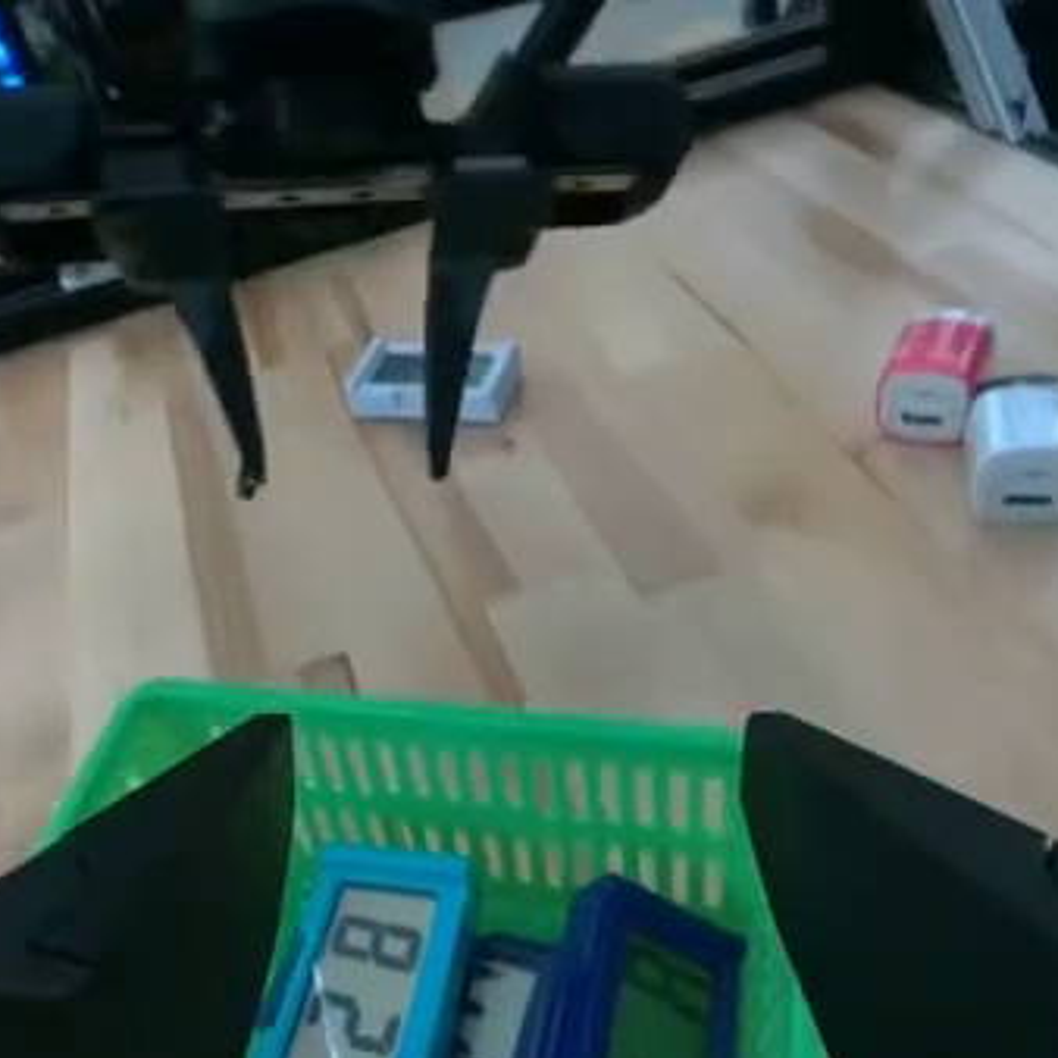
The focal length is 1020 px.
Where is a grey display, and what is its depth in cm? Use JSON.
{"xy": [367, 968], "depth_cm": 19.9}
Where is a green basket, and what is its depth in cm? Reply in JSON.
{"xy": [568, 799], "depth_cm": 20.7}
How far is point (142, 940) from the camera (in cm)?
6.4
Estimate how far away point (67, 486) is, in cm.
40.4
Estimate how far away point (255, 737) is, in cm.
9.7
